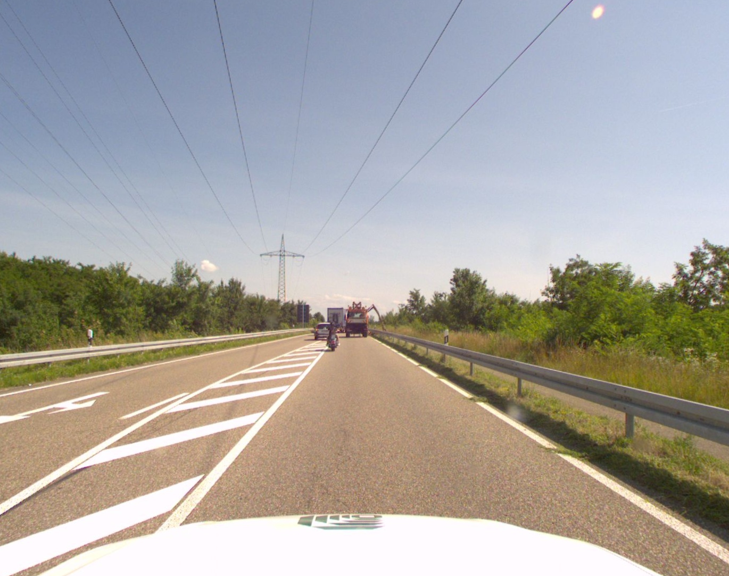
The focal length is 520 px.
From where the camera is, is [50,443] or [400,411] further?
[400,411]

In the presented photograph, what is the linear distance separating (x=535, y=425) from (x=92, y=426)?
6476 mm

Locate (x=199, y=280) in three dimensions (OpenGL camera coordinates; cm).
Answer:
(-1478, 63, -4480)

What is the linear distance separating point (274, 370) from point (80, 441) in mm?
10096

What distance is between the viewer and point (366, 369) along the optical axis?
16.6 m

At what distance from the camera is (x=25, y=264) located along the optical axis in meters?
75.8

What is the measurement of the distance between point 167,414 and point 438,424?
448 cm

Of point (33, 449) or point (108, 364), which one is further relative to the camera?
point (108, 364)

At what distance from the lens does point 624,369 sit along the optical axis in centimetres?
1292

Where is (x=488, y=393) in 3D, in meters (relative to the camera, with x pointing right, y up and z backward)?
(2.49, -2.17, -10.67)

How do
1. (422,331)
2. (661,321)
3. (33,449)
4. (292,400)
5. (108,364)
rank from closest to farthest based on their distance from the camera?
(33,449)
(292,400)
(108,364)
(661,321)
(422,331)

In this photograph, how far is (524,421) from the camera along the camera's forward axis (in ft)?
25.6

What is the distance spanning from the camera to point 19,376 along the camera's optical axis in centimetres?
1233

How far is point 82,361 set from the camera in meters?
15.5

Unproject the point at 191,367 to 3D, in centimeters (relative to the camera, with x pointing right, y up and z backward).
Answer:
(-608, -275, -1744)

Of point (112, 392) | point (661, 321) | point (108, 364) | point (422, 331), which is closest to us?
point (112, 392)

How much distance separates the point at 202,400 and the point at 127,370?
7.64 meters

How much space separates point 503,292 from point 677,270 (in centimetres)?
2873

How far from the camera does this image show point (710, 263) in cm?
2538

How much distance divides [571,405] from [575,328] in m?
8.64

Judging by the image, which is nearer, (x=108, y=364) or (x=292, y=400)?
(x=292, y=400)

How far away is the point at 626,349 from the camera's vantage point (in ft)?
50.1

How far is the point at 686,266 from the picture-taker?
25172 millimetres
